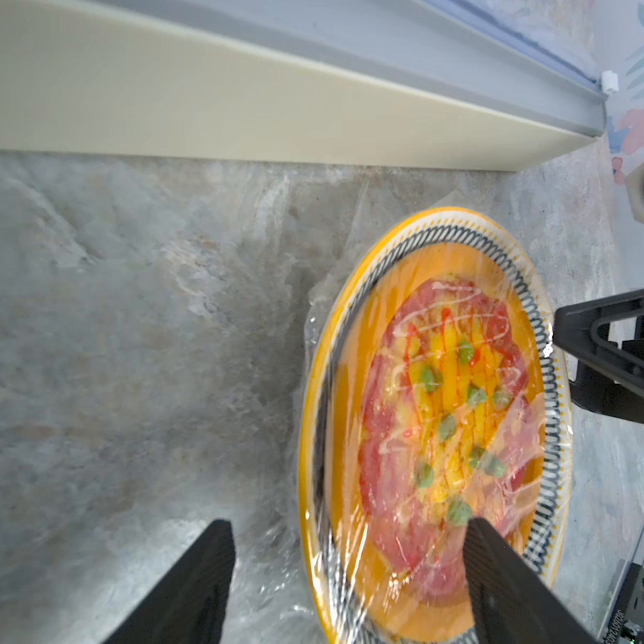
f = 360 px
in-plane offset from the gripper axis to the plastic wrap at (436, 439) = right by 1.5 inches, down by 1.2 inches
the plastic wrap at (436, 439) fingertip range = 3.1 inches
